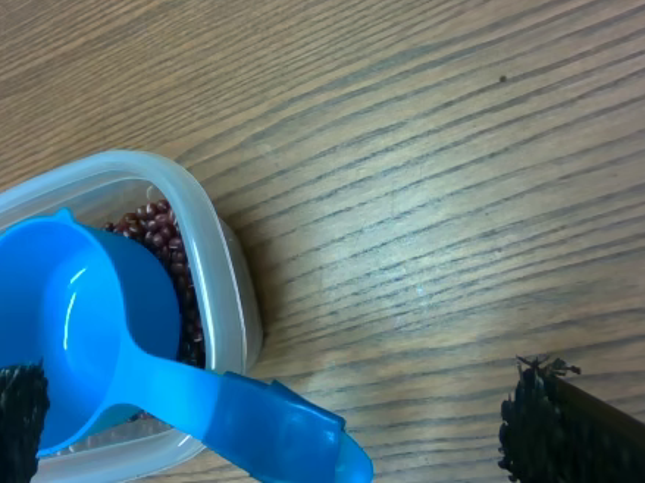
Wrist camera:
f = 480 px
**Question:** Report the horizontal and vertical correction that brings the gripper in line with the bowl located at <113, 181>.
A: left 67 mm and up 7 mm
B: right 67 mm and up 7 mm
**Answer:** A

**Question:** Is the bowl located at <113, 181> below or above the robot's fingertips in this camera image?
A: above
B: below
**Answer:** A

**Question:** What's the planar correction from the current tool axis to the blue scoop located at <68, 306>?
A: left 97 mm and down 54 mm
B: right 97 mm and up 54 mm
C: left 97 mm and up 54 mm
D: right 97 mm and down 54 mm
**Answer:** A

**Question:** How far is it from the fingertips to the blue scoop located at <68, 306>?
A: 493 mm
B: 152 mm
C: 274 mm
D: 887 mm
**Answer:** B

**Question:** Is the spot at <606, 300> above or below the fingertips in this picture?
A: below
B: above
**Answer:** B

